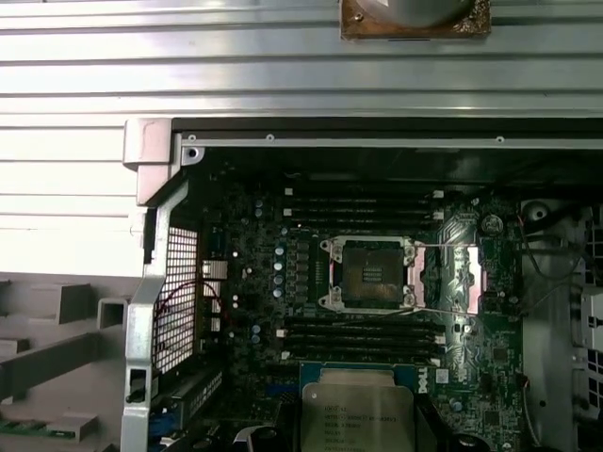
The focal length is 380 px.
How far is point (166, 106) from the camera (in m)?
0.41
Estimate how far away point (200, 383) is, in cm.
29.8
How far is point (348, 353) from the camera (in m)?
0.35
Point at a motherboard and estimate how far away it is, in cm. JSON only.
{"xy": [394, 280], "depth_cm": 35.5}
